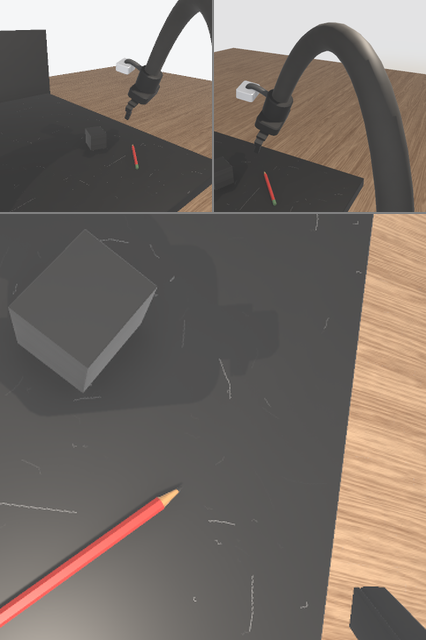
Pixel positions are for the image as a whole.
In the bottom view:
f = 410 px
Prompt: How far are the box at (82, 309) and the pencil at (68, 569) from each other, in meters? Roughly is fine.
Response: 0.15 m

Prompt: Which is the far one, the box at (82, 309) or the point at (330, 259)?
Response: the point at (330, 259)

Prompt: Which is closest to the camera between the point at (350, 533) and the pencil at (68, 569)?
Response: the pencil at (68, 569)

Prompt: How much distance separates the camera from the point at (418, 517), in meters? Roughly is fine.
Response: 1.34 m

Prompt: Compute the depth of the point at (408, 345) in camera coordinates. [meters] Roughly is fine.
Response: 1.45 m

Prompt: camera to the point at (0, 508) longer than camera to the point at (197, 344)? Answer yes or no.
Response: no

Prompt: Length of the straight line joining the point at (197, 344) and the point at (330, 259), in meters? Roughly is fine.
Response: 0.15 m

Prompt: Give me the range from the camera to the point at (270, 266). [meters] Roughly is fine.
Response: 0.34 m

